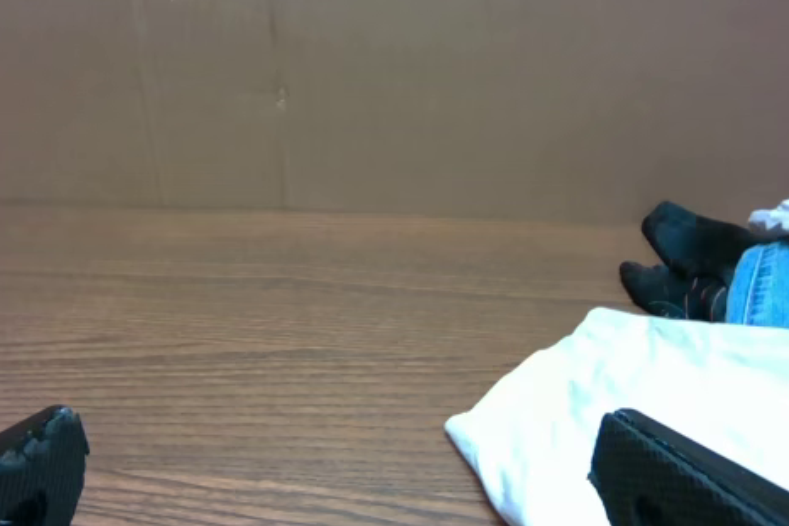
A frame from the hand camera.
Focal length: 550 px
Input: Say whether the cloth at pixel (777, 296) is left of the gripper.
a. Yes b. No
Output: b
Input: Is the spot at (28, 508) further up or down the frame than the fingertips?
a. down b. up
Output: a
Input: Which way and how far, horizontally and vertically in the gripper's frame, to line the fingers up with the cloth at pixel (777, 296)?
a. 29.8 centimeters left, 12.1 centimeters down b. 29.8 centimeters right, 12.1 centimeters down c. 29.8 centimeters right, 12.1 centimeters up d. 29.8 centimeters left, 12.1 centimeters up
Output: b
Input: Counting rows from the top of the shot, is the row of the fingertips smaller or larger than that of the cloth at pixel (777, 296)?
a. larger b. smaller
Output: a
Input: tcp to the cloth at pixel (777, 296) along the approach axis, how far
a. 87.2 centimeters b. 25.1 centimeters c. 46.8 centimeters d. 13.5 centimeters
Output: b
